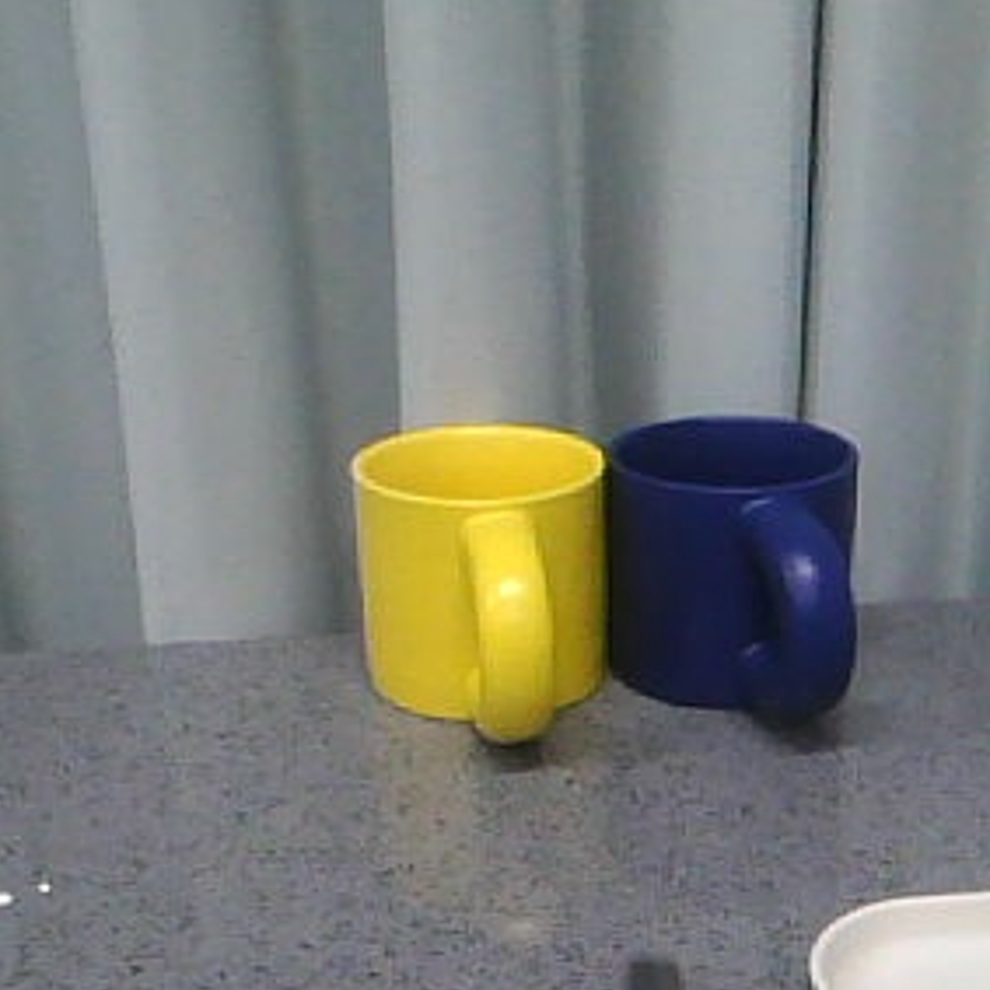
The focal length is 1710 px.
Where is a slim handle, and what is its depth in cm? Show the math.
Location: (515, 704)
Edge pixels: (502, 511), (516, 738)
Size in the image = sqrt((516 - 502)**2 + (738 - 511)**2) = 227 px
Physical size ~ 7.4 cm
Depth = focal length * physical size / size in the image = 1710 * 7.4 / 227 = 55.7 cm
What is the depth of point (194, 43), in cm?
57.6
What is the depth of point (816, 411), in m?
0.648
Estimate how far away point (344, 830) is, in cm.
52.7
